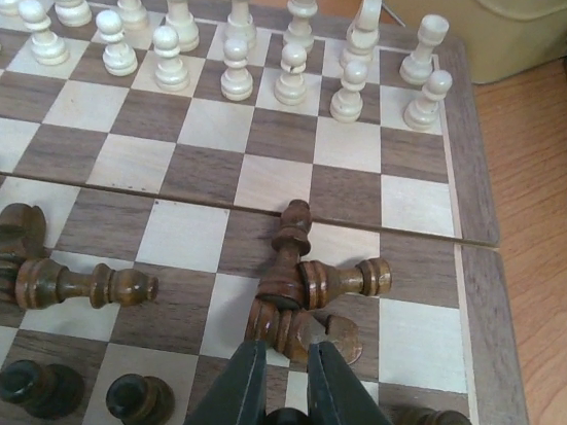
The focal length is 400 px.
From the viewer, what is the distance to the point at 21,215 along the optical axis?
137 millimetres

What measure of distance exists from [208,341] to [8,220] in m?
0.079

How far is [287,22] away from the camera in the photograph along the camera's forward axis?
9.21 inches

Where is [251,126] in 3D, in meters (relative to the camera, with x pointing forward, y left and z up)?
(0.188, 0.015, 0.040)

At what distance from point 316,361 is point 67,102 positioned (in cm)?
17.1

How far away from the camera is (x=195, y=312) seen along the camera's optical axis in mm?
141

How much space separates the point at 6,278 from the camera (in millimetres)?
126

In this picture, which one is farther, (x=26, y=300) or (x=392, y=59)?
(x=392, y=59)

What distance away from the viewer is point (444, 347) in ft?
0.465

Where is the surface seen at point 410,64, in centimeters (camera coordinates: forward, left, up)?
(20.9, -6.6, 7.7)

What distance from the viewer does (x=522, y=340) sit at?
0.562 feet

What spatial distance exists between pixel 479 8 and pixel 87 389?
26.1 cm

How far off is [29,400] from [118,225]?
6.9 cm

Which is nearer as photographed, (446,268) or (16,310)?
(16,310)

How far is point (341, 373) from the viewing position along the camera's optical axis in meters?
0.073

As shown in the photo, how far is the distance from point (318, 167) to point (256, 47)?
0.086m

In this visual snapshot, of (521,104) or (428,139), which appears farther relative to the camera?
(521,104)

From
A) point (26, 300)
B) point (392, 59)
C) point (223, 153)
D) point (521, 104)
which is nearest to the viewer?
point (26, 300)

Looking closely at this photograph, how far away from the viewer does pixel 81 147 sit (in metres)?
0.173

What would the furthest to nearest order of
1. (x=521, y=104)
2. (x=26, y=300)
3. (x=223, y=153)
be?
(x=521, y=104) → (x=223, y=153) → (x=26, y=300)

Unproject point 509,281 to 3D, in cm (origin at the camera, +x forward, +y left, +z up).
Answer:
(18.6, -10.6, -3.2)

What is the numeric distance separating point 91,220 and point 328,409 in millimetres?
127

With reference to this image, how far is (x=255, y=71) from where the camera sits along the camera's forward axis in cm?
20.9
